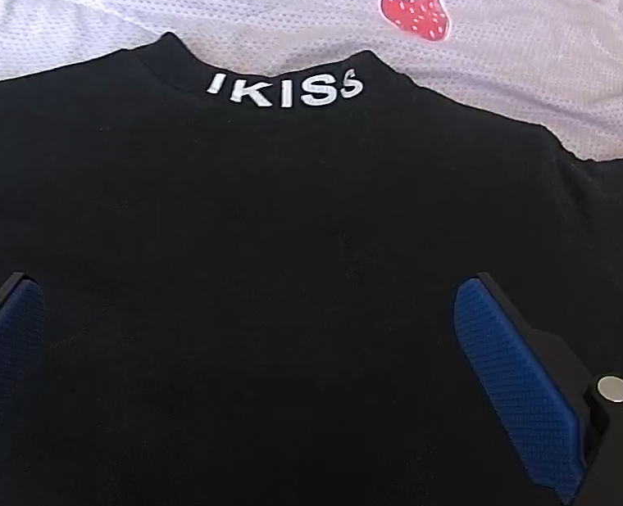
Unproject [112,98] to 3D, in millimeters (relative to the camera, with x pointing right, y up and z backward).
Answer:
(-108, 82, -249)

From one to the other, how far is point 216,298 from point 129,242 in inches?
1.80

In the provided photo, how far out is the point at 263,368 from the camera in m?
0.195

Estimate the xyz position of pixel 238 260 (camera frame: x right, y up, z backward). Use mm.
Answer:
(-31, -4, -220)

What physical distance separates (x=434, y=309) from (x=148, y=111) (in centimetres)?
17.7

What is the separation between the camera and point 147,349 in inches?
7.38

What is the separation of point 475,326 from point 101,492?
0.457ft

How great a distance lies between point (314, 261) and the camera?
0.228 meters

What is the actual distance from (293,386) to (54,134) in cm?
17.1

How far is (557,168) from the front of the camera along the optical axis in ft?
0.952

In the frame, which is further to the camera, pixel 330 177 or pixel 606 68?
pixel 606 68

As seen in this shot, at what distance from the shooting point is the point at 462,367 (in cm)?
21.2

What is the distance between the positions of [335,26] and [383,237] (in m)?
0.179

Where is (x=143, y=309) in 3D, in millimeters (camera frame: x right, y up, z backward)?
(-66, -24, -196)

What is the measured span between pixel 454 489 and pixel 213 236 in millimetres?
152

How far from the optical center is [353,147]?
0.272 metres

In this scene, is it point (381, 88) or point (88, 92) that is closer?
point (88, 92)

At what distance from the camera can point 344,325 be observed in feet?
0.700

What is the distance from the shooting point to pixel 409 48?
0.337m

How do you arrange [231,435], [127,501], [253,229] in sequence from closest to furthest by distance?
1. [127,501]
2. [231,435]
3. [253,229]

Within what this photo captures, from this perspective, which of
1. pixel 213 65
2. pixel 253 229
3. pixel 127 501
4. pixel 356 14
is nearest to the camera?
pixel 127 501

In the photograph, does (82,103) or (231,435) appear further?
(82,103)

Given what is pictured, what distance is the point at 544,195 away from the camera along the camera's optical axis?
27.1 centimetres
